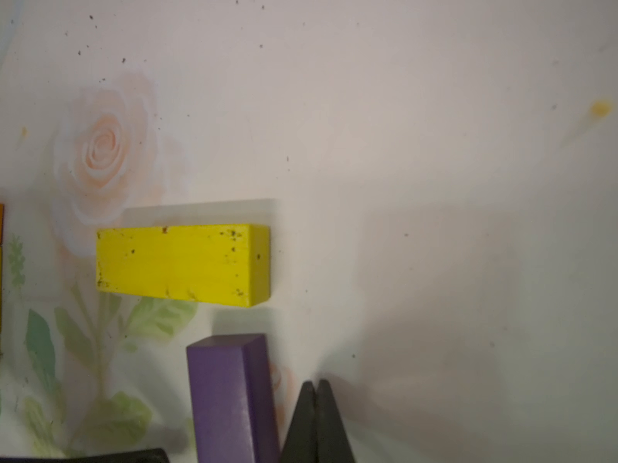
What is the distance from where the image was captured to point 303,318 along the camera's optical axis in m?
0.102

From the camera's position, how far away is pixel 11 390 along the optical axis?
18.6 centimetres

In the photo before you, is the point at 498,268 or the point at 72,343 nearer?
the point at 498,268

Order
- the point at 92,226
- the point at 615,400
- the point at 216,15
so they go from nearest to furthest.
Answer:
the point at 615,400 < the point at 216,15 < the point at 92,226

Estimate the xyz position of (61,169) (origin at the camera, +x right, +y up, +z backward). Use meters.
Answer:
(-0.154, 0.036, -0.167)

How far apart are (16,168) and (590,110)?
306mm

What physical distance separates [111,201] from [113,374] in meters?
0.089

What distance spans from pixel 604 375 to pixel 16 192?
31.5 centimetres

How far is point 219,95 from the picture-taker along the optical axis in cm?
12.0

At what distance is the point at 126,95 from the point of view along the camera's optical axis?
5.71 inches

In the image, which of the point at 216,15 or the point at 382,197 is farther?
the point at 216,15

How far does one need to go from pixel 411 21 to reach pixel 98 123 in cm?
16.9

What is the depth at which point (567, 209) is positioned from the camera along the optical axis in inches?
2.83

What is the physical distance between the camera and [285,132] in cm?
10.7

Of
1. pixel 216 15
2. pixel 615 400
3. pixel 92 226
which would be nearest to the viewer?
pixel 615 400

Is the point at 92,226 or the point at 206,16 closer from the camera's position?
the point at 206,16

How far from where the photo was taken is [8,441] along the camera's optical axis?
0.188 m

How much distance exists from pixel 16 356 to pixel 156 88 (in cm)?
20.3

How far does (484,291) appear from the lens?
0.079 metres

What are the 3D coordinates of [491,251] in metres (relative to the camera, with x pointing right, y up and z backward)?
(0.056, -0.006, -0.078)

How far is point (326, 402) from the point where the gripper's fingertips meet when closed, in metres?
0.015

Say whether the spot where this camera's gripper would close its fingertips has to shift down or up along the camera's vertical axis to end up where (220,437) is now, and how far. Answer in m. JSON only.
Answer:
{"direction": "down", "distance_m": 0.020}

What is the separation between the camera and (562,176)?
72 mm

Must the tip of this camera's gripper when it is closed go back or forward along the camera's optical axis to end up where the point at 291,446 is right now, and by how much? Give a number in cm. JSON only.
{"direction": "back", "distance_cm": 3.0}

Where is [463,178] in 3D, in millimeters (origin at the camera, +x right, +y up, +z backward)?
(49, 16, -82)

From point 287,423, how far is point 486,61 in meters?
0.139

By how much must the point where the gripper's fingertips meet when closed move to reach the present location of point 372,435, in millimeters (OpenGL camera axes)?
(20, -14, 3)
